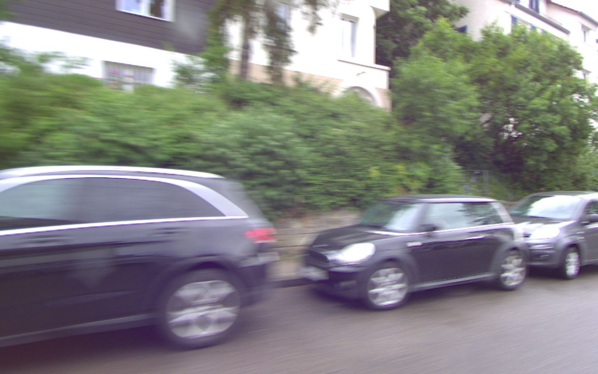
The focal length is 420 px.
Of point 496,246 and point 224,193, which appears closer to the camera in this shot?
point 224,193

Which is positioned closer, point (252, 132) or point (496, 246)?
point (496, 246)

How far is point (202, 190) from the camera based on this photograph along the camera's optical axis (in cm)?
436

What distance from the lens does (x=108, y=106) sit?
295 inches

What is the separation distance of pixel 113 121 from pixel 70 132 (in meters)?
0.73

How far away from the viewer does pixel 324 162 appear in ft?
30.6

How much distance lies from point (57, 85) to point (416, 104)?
24.7 ft

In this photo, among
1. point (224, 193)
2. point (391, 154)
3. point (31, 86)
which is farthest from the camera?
point (391, 154)

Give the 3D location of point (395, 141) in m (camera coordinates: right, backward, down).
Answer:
(2.44, -10.59, -1.10)

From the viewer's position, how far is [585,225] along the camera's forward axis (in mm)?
7696

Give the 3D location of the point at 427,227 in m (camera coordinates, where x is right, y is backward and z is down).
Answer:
(1.78, -5.83, 0.53)

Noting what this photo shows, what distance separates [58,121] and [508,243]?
746 cm

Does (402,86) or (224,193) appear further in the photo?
(402,86)

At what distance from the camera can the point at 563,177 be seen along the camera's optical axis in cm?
1401

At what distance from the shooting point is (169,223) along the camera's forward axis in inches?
152

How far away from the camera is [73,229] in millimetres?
3577

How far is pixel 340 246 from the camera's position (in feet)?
18.1

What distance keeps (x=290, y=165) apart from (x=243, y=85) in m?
2.90

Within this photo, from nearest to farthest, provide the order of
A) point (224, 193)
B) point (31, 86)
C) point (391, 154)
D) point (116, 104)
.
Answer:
1. point (224, 193)
2. point (116, 104)
3. point (31, 86)
4. point (391, 154)

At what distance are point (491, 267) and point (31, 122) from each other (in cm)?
744

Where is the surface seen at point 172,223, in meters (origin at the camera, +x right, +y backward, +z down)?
(-1.14, -3.84, 0.31)

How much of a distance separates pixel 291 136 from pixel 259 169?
0.88 m

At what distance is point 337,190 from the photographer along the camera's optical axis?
372 inches
